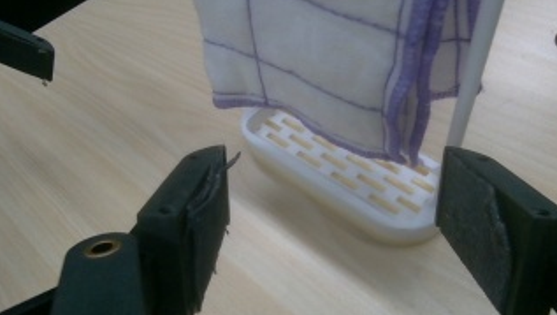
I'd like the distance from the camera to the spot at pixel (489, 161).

8.7 cm

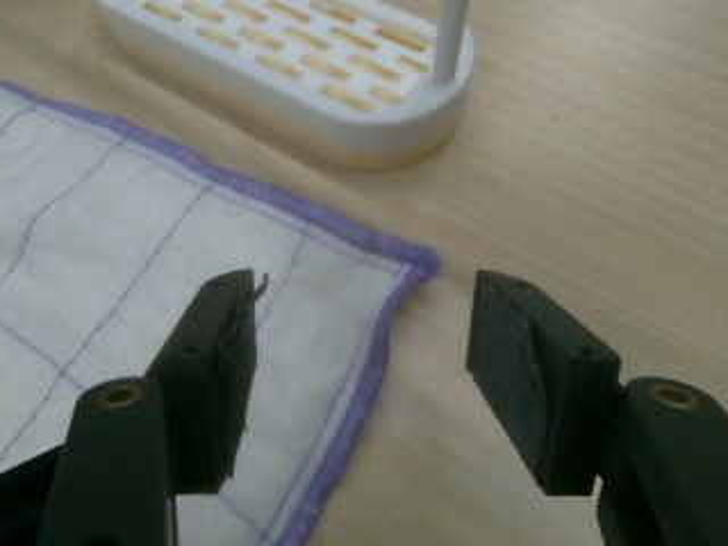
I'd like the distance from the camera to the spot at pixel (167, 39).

18.3 cm

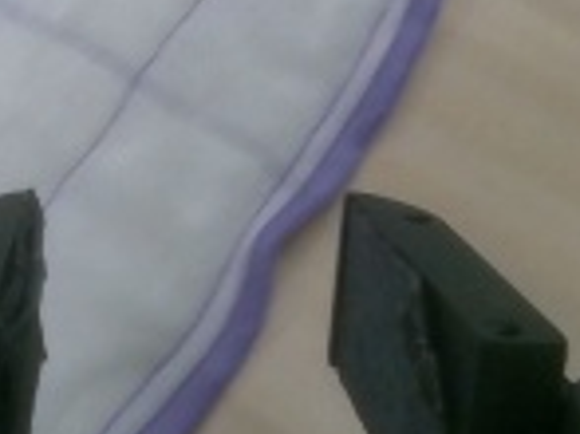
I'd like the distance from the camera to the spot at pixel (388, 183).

16.9 cm

